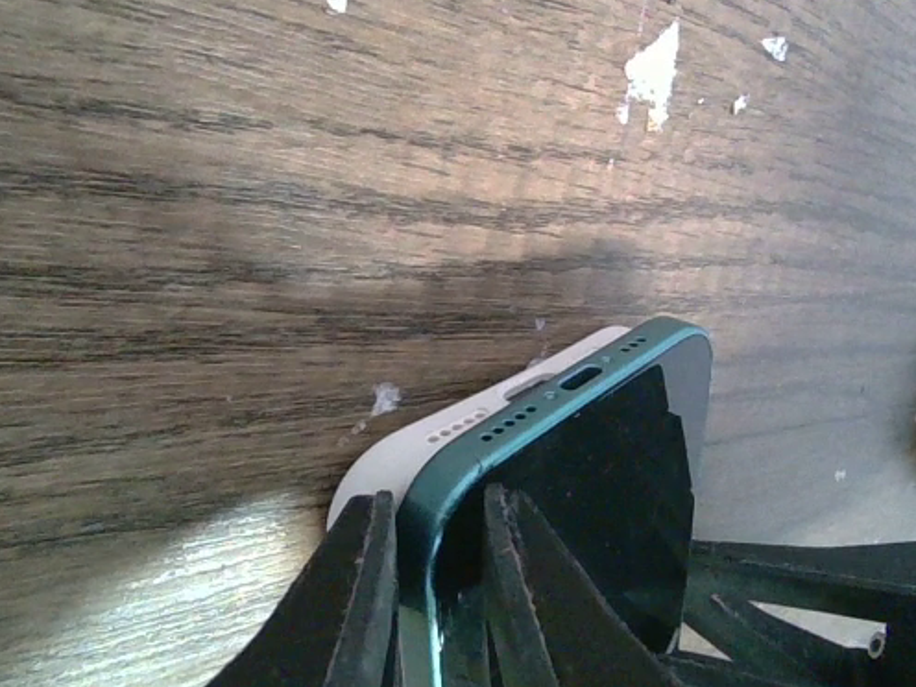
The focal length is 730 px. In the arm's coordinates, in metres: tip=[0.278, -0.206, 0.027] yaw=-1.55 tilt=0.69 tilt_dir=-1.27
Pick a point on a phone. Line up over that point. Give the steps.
Phone: at (586, 442)
Where the gripper would land: (440, 537)
Gap right in the picture ≈ 0.027 m
Gap up in the picture ≈ 0.006 m
Picture right, in the arm's axes = (cos(yaw), sin(yaw)) = (cos(-1.55), sin(-1.55)) = (0.021, -1.000)
Picture up, in the arm's axes = (-sin(yaw), cos(yaw)) = (1.000, 0.021)
Move = gap right · picture right + gap up · picture up = 0.027 · (0.021, -1.000) + 0.006 · (1.000, 0.021) = (0.007, -0.027) m
New position = tip + move = (0.278, -0.206) + (0.007, -0.027) = (0.285, -0.233) m
Distance to move = √(0.007² + (-0.027)²) = 0.028 m
Lined up before the move (within 0.02 m)? 0.028 ≥ 0.02, so no
